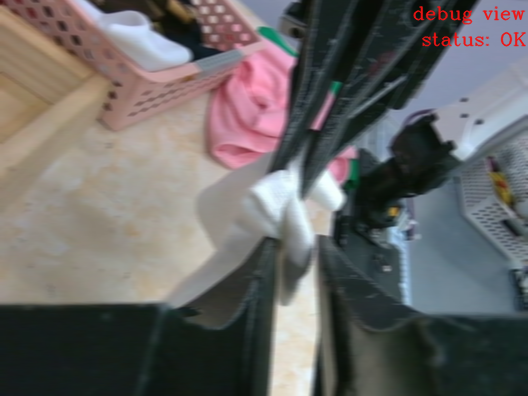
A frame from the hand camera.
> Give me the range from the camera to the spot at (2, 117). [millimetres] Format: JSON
{"answer_mm": 285}
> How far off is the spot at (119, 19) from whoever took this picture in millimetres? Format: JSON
{"answer_mm": 274}
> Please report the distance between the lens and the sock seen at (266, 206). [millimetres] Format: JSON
{"answer_mm": 127}
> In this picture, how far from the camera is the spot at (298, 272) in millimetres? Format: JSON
{"answer_mm": 135}
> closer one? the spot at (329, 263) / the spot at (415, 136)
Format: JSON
{"answer": "spot at (329, 263)"}
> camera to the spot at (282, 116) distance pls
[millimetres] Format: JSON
{"answer_mm": 439}
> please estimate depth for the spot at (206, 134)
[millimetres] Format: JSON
{"answer_mm": 416}
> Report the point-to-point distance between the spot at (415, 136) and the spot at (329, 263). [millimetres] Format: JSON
{"answer_mm": 409}
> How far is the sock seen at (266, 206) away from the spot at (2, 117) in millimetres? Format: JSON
{"answer_mm": 260}
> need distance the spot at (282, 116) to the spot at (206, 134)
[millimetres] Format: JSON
{"answer_mm": 95}
